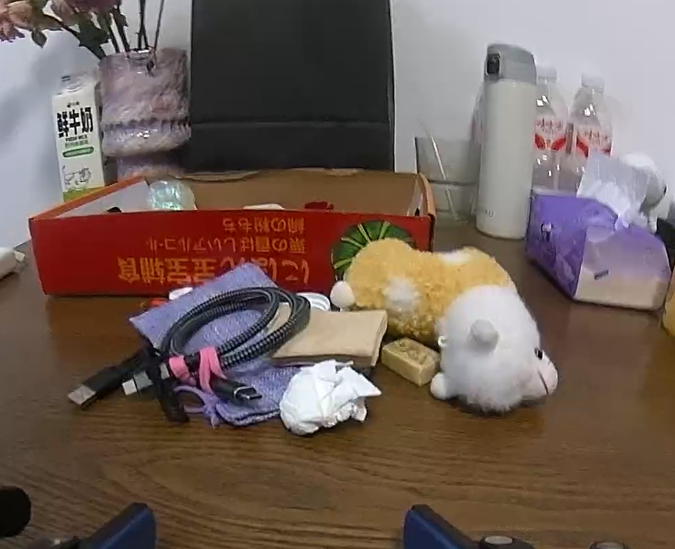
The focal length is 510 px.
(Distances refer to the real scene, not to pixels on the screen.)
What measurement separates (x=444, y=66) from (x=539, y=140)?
159 mm

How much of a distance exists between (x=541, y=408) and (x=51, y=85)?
861 millimetres

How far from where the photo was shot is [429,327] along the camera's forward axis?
28.3 centimetres

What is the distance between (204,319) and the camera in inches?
12.02

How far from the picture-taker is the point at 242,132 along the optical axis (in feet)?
2.032

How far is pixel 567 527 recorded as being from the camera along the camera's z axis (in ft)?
0.557

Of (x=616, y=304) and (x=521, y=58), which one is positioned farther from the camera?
(x=521, y=58)

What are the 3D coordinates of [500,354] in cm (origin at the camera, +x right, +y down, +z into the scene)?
(7.6, 3.4, 22.9)

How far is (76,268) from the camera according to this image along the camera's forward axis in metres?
0.380

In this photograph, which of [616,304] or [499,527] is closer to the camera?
[499,527]

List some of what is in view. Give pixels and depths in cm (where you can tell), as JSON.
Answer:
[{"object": "yellow-white plush toy", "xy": [459, 315], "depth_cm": 25.6}, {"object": "red cardboard box", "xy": [212, 253], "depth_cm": 36.4}, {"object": "crumpled white tissue", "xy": [325, 398], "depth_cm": 22.1}, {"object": "coiled black cable", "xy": [226, 322]}, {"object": "black bag", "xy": [291, 74], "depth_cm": 58.9}, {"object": "tan pouch", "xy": [336, 336], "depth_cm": 26.5}]

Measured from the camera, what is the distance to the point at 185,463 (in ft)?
0.662

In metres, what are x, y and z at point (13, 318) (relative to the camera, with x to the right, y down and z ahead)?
(-0.262, 0.024, 0.357)

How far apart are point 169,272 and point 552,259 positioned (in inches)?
12.77

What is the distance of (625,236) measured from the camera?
37.8 cm

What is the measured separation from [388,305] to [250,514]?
5.69 inches

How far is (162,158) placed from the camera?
2.137 feet

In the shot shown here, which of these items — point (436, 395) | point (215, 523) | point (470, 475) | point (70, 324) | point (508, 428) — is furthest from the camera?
point (70, 324)
